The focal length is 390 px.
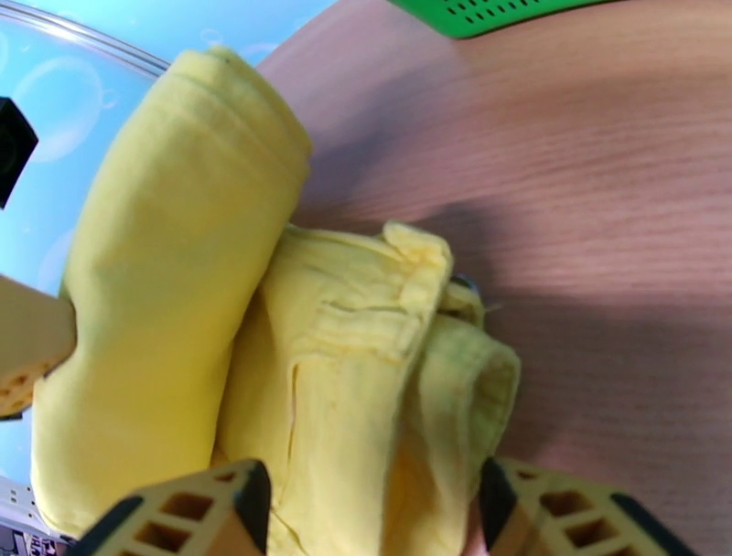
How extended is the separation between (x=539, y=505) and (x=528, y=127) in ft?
0.496

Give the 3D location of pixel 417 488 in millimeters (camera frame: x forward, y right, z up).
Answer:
(111, 13, -65)

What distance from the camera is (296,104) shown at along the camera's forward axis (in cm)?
35.3

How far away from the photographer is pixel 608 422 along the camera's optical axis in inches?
3.95

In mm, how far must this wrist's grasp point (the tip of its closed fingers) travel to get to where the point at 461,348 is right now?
43

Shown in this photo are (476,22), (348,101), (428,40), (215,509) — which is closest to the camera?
(215,509)

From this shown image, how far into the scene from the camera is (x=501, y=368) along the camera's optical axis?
117 mm

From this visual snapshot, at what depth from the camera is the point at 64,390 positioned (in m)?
0.093

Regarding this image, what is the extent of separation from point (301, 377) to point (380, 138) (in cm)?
16.1

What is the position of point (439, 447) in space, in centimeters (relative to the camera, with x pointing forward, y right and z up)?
(10.6, 1.9, -4.7)

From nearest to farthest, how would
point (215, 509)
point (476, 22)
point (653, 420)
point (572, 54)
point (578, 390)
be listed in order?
point (215, 509)
point (653, 420)
point (578, 390)
point (572, 54)
point (476, 22)

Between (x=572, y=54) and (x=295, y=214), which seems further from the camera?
(x=295, y=214)

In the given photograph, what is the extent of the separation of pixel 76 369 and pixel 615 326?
0.181 meters

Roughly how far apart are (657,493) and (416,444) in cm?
8.3

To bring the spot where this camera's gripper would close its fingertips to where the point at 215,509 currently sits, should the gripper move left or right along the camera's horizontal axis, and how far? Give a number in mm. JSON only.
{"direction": "left", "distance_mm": 35}

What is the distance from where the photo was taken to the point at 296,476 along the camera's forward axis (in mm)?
130

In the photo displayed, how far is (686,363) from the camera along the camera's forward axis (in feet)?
0.283

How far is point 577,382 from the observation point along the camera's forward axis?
113 mm

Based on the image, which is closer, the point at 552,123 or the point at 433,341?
the point at 433,341

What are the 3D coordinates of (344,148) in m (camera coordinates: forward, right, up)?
(0.257, -0.023, 0.097)

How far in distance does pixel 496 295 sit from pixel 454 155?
79mm

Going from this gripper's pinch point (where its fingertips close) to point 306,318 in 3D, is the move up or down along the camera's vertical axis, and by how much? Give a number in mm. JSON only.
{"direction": "up", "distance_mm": 38}

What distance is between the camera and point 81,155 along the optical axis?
54.2 cm

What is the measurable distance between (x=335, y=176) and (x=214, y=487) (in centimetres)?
21.9

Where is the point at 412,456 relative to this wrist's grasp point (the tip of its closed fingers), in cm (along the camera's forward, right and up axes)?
(2.1, 0.9, -0.3)

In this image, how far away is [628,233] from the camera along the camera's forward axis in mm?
112

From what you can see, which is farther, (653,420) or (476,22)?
(476,22)
